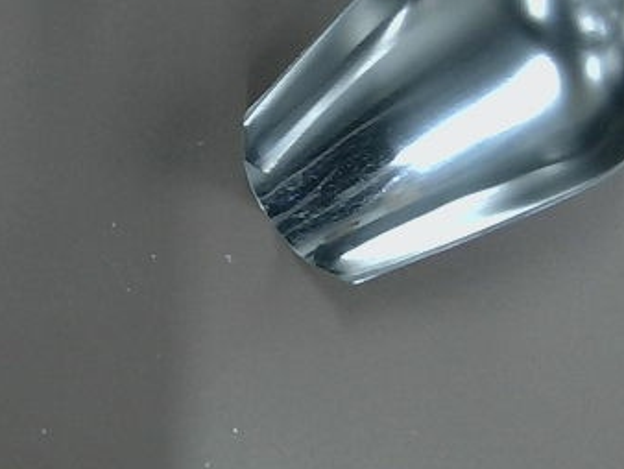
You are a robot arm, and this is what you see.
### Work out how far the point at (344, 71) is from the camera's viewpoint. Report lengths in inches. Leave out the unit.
11.4

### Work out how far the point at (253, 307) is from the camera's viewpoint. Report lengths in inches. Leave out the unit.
12.3

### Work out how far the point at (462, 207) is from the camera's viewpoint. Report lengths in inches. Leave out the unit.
11.6

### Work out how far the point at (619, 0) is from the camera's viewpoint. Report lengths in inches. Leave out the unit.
11.0

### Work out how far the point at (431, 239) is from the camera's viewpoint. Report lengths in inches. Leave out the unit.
11.6

